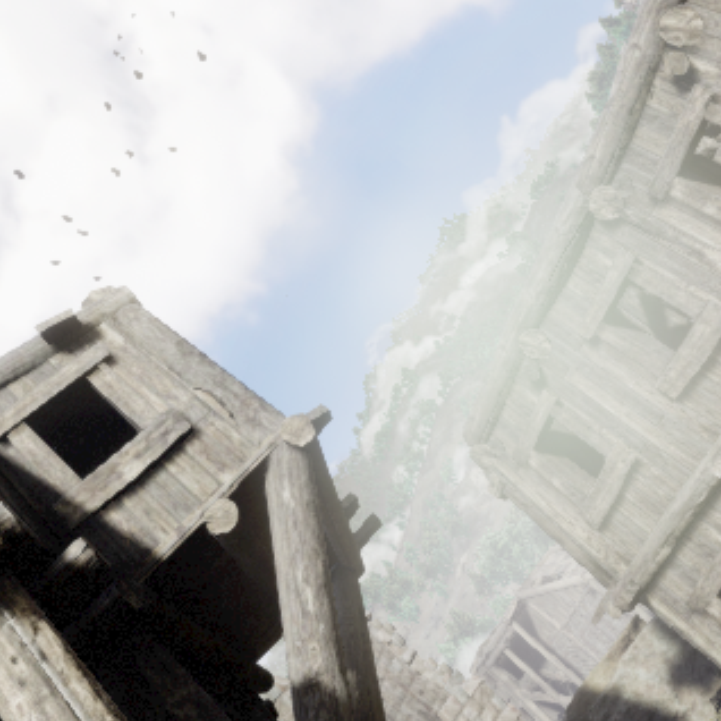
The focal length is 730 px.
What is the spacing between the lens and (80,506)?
6.89 meters

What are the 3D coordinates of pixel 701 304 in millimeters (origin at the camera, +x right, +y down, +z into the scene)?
(3915, -700, 8449)

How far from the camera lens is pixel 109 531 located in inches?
270

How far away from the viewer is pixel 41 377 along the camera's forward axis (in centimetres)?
768

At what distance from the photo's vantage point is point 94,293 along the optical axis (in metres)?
8.32

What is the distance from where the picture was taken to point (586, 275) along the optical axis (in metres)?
9.33

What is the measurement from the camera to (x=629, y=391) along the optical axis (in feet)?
31.2

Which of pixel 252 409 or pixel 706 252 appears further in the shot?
pixel 706 252

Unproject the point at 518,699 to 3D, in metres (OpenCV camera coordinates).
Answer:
(9.97, 21.02, 51.05)

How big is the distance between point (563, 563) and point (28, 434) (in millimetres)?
47471

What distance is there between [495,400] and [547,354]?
118 centimetres

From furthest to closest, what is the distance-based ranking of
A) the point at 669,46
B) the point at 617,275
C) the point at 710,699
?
the point at 710,699 → the point at 617,275 → the point at 669,46

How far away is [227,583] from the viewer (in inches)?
324

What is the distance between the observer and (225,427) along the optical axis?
7253mm

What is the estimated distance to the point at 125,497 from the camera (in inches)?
276

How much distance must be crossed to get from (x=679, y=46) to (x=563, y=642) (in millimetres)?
47579

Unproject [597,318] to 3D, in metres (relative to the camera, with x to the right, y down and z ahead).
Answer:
(2.99, -0.60, 9.31)

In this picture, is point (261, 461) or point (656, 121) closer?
point (261, 461)

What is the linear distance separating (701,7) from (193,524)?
7235mm

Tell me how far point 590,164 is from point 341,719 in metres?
6.42

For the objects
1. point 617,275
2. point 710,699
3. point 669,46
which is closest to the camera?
point 669,46

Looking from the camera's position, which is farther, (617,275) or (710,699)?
(710,699)

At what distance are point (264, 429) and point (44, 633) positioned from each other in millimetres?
3081
